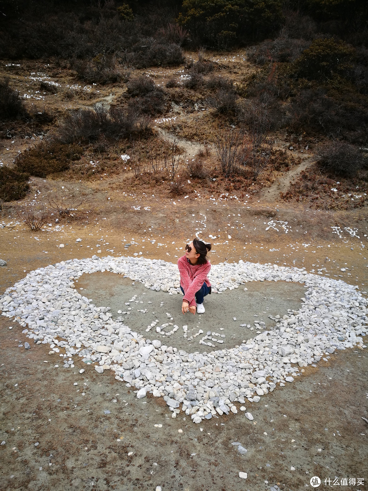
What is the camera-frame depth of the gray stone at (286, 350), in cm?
435.2
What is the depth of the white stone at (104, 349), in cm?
419.9
